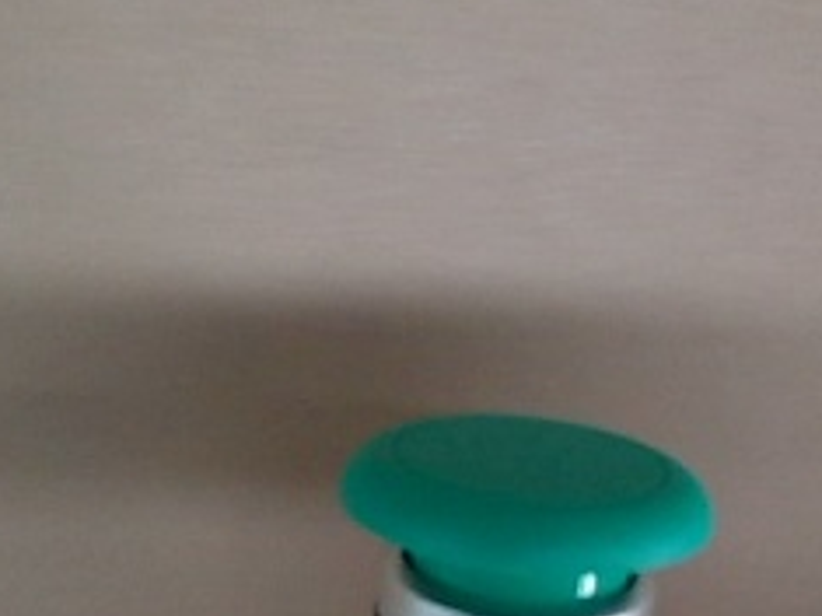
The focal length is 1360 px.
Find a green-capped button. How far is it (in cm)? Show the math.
Position in the image: (526, 516)
Edges: (355, 516), (708, 516)
Size in the image = 708 - 355 = 353 px
Actual size ~ 3.7 cm
Distance = focal length * actual size / size in the image = 1360 * 3.7 / 353 = 14.3 cm
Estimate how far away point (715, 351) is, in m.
0.22
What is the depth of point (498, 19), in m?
0.21
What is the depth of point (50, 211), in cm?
20.7
